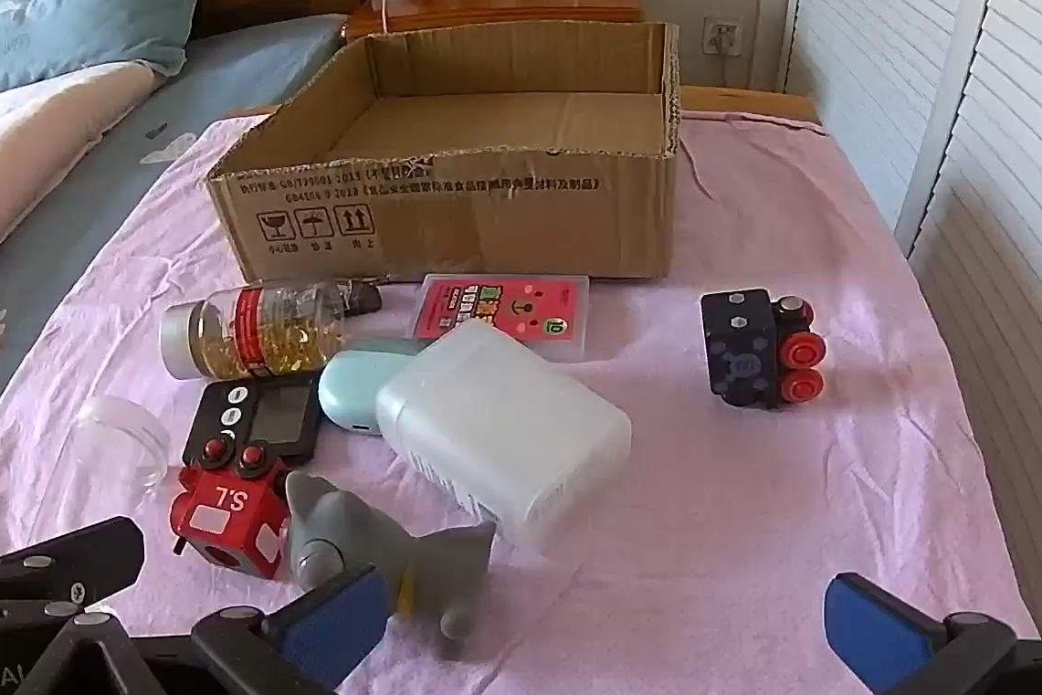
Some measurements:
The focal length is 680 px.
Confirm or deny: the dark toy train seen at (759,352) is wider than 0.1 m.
no
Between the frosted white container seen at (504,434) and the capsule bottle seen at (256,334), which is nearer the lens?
the frosted white container
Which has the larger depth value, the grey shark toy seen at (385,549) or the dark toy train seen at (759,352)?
the dark toy train
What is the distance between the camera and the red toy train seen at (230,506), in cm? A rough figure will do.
23 cm
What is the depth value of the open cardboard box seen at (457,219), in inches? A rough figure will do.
13 in
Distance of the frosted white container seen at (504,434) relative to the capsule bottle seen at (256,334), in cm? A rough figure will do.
14 cm
